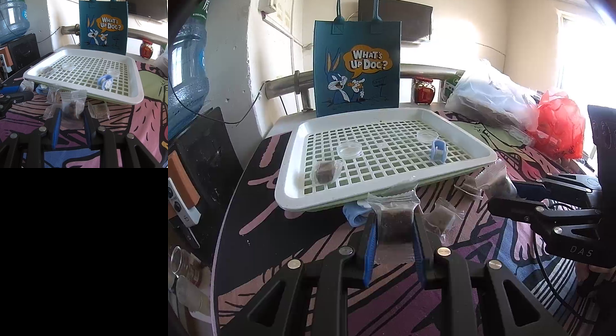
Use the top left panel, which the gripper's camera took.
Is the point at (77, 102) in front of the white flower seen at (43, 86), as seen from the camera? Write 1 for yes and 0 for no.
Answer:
1
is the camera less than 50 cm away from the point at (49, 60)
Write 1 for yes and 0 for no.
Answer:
1
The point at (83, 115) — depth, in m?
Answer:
Maybe 0.110 m.
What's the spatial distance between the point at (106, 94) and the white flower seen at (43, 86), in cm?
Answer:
I get 14.5 cm.
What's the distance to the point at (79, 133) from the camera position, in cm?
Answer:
That's 14.8 cm.
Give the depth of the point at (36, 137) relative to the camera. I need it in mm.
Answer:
Close to 60 mm.
